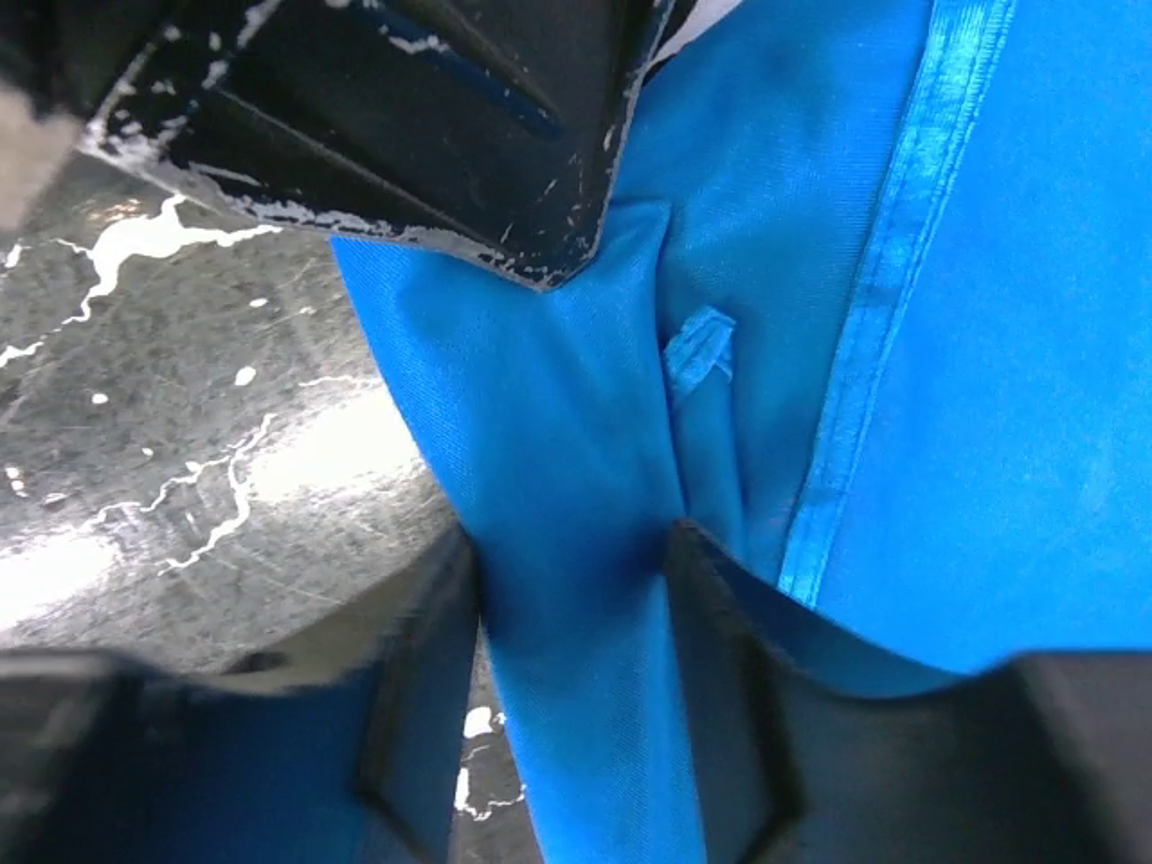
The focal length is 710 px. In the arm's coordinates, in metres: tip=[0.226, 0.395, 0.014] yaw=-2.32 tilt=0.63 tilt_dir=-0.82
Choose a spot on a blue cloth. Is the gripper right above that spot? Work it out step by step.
Blue cloth: pixel (902, 418)
Where the gripper would land: (574, 531)
Error right in the picture ≈ 0.068 m
Error up in the picture ≈ 0.024 m
Picture right, in the arm's axes = (cos(yaw), sin(yaw)) = (cos(-2.32), sin(-2.32)) = (-0.681, -0.732)
Picture up, in the arm's axes = (-sin(yaw), cos(yaw)) = (0.732, -0.681)
Move = error right · picture right + error up · picture up = 0.068 · (-0.681, -0.732) + 0.024 · (0.732, -0.681) = (-0.029, -0.066) m
Goal = tip + move = (0.226, 0.395) + (-0.029, -0.066) = (0.197, 0.329) m
Length of the move = √((-0.029)² + (-0.066)²) = 0.072 m
Lined up (within 0.02 m)? 0.072 ≥ 0.02, so no
